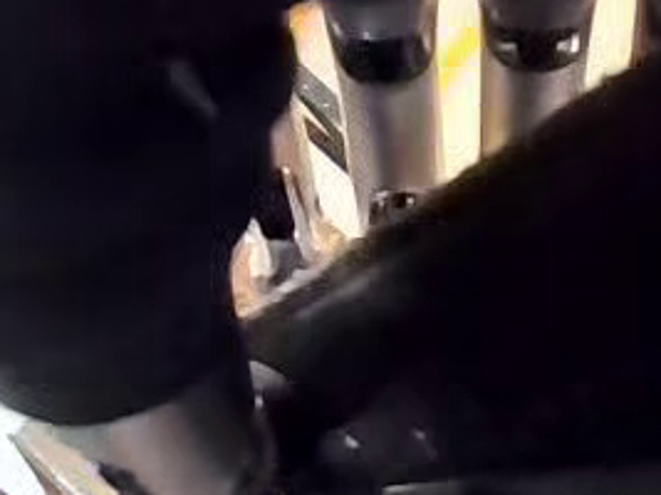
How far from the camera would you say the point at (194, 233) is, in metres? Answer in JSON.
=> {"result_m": 0.07}
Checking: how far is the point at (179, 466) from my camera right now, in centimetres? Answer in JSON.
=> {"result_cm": 9}
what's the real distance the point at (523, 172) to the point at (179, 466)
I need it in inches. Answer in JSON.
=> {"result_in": 2}
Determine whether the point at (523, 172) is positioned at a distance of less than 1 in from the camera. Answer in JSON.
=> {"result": false}
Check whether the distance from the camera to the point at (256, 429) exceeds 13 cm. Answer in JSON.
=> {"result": false}
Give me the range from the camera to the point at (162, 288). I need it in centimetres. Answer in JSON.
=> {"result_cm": 7}
